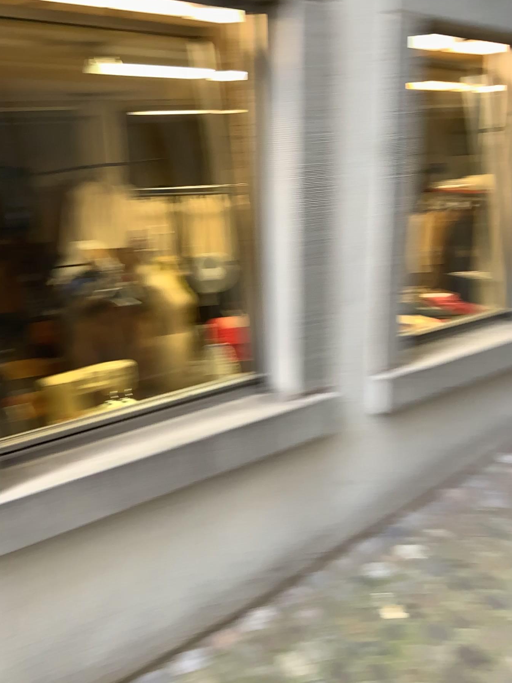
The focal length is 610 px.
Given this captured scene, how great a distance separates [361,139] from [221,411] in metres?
0.99

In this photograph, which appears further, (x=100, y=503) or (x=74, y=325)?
(x=74, y=325)

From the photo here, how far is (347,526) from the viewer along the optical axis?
233cm

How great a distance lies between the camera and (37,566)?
1560 mm

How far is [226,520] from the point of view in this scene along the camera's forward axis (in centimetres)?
196

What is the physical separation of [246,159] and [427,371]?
119 cm

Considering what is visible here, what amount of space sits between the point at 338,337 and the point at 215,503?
692 mm

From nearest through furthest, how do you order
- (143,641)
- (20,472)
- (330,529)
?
1. (20,472)
2. (143,641)
3. (330,529)

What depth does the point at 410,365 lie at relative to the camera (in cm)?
239

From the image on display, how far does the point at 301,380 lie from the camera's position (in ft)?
6.74

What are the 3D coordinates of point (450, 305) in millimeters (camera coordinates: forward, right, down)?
(2849, 903, -167)

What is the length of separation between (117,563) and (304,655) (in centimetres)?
60

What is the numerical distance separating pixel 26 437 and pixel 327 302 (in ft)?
3.36

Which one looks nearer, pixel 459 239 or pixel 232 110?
pixel 232 110

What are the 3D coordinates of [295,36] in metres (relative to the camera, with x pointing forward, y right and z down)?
(1.72, 0.11, -0.87)

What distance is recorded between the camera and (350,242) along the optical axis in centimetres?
205

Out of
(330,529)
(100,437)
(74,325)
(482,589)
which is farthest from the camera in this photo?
(74,325)

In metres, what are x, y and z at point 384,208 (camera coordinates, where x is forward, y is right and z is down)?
(2.17, 0.46, -0.47)

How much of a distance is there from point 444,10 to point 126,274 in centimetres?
249

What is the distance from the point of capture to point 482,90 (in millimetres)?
2714

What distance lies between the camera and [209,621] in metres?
1.96

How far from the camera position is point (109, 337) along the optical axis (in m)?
3.62

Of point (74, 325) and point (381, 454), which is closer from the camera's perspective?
point (381, 454)
